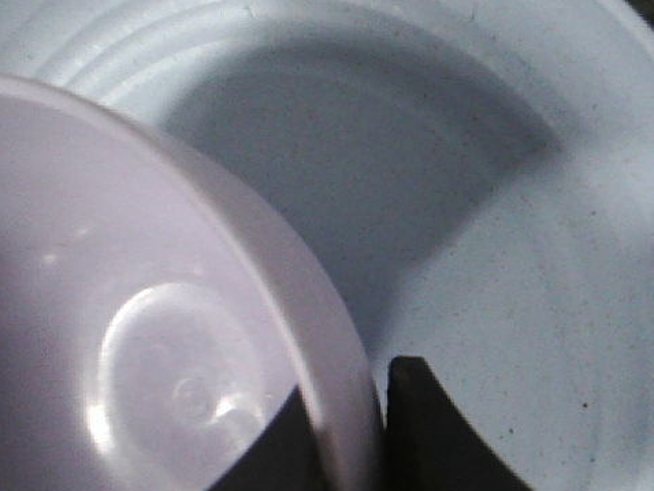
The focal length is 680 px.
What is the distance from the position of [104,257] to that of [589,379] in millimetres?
110

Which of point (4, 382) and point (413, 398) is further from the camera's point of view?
point (4, 382)

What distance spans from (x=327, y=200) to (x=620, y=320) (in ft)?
0.224

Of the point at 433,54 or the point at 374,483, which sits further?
the point at 433,54

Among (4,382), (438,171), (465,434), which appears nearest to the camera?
(465,434)

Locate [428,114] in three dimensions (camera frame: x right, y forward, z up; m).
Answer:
(0.022, 0.144, 0.028)

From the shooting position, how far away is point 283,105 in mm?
158

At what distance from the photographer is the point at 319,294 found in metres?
0.097

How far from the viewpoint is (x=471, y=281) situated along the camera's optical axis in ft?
0.480

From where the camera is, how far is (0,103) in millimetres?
107

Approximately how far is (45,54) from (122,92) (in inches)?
0.76

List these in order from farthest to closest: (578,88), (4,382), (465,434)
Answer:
(4,382), (578,88), (465,434)

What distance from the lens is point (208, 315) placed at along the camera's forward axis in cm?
15.9

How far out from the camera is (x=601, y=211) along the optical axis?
129 millimetres

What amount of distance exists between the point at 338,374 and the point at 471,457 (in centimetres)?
2.2

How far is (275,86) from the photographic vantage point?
0.158 meters

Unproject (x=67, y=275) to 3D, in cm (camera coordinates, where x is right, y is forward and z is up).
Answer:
(-6.0, 16.1, -0.7)

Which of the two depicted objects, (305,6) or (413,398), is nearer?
(413,398)

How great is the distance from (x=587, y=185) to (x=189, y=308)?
9.3cm

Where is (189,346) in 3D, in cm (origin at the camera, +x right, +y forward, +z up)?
(-3.2, 16.2, -2.4)

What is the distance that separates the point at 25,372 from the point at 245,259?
105 millimetres

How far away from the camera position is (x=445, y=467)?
0.080 m

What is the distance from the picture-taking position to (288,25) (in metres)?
0.151
